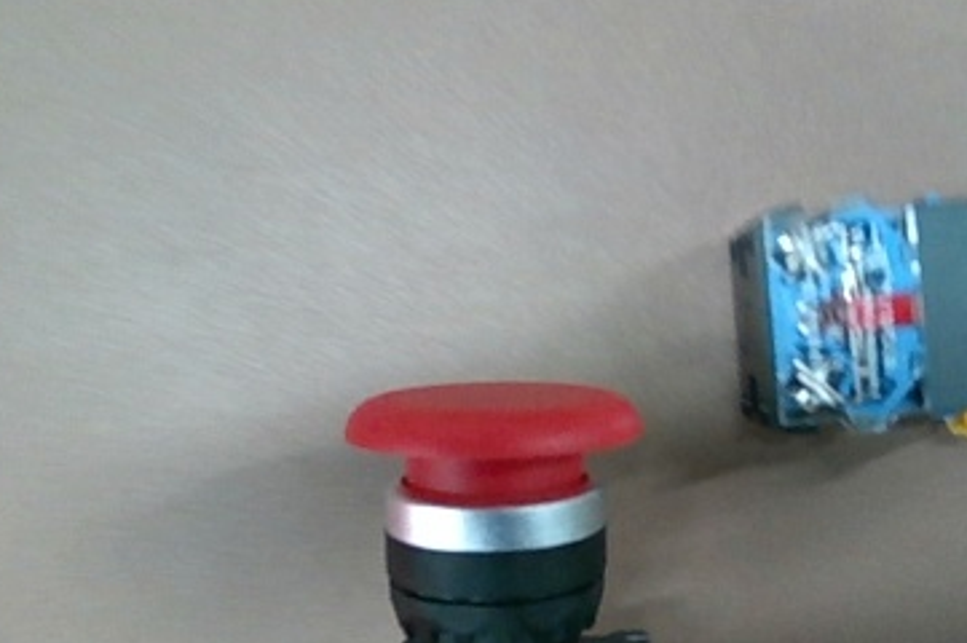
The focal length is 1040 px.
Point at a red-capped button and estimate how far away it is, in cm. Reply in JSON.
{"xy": [480, 443], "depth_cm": 12.6}
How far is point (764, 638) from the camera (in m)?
0.187
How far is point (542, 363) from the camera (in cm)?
18.4
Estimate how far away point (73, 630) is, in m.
0.179
